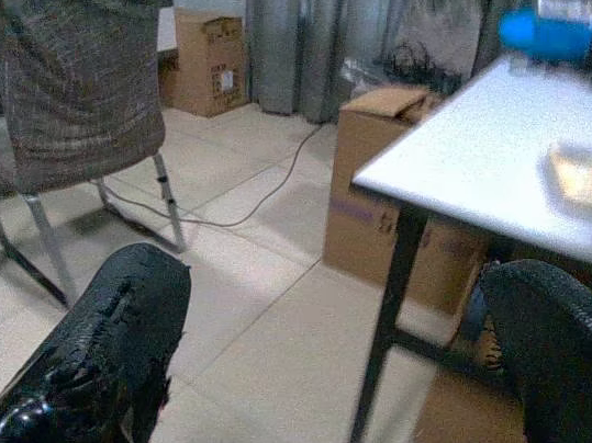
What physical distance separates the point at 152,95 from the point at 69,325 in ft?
3.763

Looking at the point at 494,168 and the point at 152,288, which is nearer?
the point at 152,288

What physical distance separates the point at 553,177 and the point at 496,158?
63 millimetres

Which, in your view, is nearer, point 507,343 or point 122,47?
point 507,343

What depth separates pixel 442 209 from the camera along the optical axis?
416 millimetres

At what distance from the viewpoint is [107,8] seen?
902 millimetres

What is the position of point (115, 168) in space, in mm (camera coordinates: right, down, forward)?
(-463, -136, 1154)

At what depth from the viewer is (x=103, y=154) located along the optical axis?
1090mm

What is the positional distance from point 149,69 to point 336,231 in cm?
66.4

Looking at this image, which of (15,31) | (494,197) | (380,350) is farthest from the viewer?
(15,31)

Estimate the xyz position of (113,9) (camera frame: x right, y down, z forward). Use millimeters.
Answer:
(-369, -430, 914)

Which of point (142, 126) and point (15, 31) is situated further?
point (142, 126)

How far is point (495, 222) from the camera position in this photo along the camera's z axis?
1.316 feet

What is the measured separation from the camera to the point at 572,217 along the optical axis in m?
0.412

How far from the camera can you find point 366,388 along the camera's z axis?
0.658 meters

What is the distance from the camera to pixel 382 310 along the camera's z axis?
58.0cm

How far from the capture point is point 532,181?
1.529 feet

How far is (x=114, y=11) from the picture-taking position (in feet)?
3.008

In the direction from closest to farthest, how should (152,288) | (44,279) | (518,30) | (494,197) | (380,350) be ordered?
(152,288) < (494,197) < (380,350) < (518,30) < (44,279)

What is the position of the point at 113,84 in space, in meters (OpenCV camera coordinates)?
(-0.404, -0.303, 0.998)

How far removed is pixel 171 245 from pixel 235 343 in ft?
1.602

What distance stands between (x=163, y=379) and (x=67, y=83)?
0.994m

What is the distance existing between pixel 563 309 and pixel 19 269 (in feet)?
5.177
